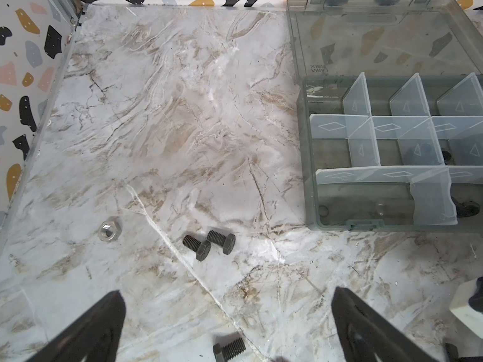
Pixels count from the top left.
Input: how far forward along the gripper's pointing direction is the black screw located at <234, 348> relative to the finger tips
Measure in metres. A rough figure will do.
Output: approx. 0.07m
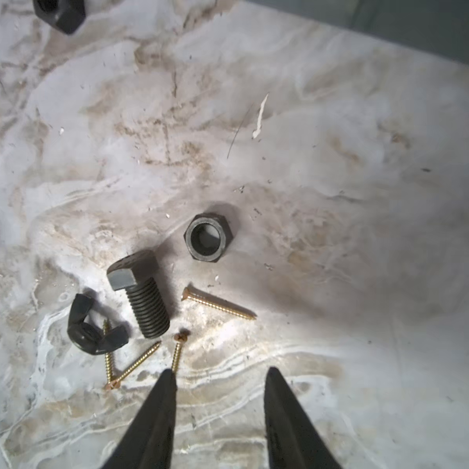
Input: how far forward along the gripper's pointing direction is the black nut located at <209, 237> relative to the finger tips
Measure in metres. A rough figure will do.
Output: approx. 0.06m
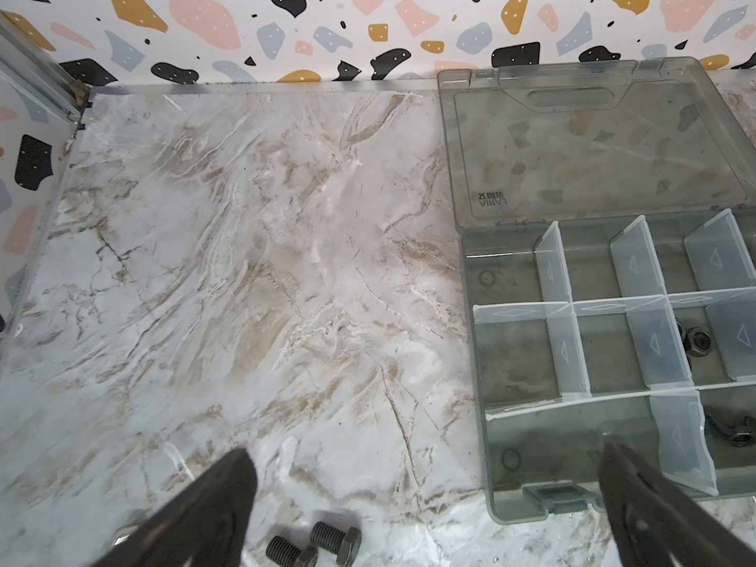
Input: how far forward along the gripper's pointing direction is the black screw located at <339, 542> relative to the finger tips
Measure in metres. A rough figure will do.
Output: approx. 0.08m
